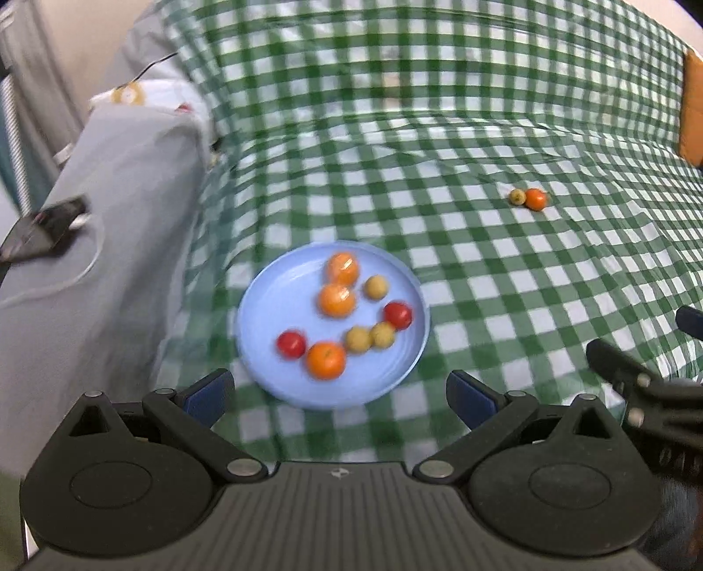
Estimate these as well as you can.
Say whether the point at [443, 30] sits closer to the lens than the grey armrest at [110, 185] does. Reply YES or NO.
NO
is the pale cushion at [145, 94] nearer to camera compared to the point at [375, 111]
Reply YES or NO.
YES
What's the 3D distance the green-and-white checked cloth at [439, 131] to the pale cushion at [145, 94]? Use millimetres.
My estimate is 565 millimetres.
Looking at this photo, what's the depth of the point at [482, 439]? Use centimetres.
Roughly 6.8 centimetres from the viewpoint.
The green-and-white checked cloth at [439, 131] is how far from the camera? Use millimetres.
The green-and-white checked cloth at [439, 131] sits about 550 millimetres away.
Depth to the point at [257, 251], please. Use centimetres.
Its depth is about 39.3 centimetres.
